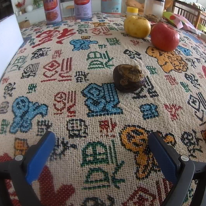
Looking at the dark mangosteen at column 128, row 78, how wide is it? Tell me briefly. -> Somewhere near 4.0 cm.
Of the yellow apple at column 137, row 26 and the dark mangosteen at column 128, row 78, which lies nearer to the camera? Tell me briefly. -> The dark mangosteen, by the look of it.
